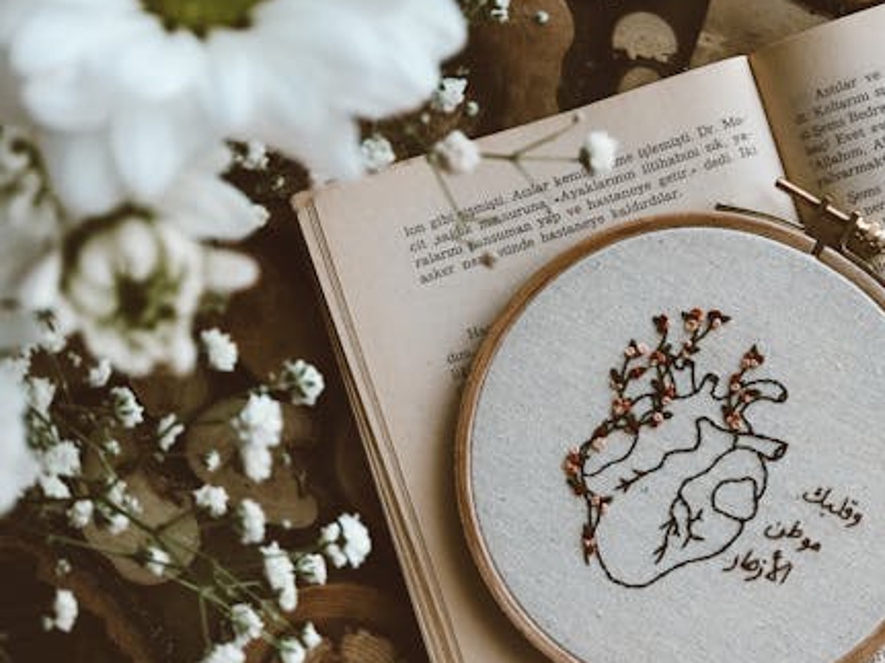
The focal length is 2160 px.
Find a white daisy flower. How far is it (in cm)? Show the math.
Position in the image: (140, 290)
Edge pixels: (52, 296), (251, 282)
Size in the image = sqrt((251 - 52)^2 + (296 - 282)^2) = 199 px
Physical size ≈ 3.9 cm
Distance = focal length * physical size / size in the image = 2160 * 3.9 / 199 = 42.3 cm
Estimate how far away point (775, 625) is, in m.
0.611
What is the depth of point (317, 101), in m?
0.413
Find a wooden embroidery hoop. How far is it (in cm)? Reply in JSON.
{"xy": [834, 265], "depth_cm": 61.6}
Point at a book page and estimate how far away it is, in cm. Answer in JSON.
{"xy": [413, 417], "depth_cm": 62.0}
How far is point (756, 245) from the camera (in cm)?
61.5
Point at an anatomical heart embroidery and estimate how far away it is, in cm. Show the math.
Position in the image: (674, 454)
Edge pixels: (623, 586), (727, 317)
Size in the image = sqrt((727 - 623)^2 + (586 - 317)^2) = 288 px
Physical size ≈ 8.2 cm
Distance = focal length * physical size / size in the image = 2160 * 8.2 / 288 = 61.5 cm
